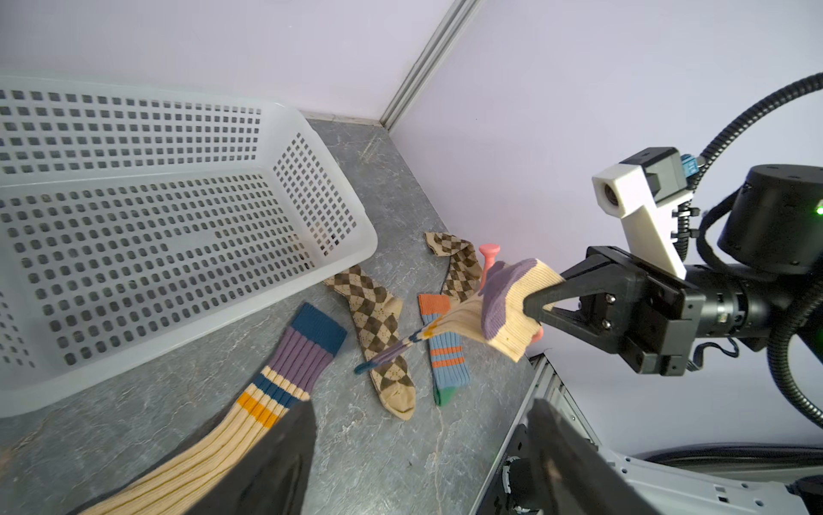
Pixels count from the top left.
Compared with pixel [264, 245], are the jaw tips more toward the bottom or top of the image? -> Bottom
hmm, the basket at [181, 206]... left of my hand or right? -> Left
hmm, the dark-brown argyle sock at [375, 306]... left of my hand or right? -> Left
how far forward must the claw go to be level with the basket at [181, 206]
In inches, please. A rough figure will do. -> About 11 inches
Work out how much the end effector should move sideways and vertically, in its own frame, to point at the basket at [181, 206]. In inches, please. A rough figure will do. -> 12 inches left, 1 inch down
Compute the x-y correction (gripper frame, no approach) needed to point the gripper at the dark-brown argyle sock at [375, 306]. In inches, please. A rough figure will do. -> 3 inches left, 8 inches down
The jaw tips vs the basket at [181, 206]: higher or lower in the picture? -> Lower
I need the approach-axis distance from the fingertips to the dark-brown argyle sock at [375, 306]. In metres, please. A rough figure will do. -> About 0.32 metres
